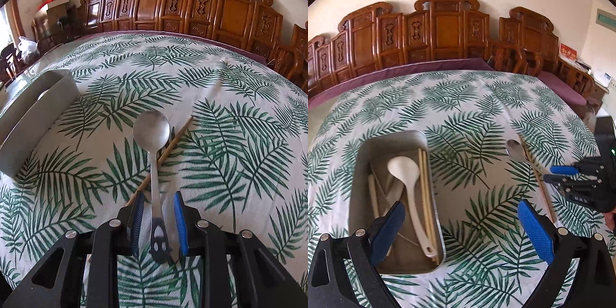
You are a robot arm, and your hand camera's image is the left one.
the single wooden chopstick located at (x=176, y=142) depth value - 16.9 centimeters.
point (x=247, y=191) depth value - 13.3 centimeters.
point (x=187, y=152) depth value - 16.1 centimeters.
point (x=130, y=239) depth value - 6.9 centimeters.
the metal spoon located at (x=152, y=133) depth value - 16.8 centimeters.
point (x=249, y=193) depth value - 13.2 centimeters.
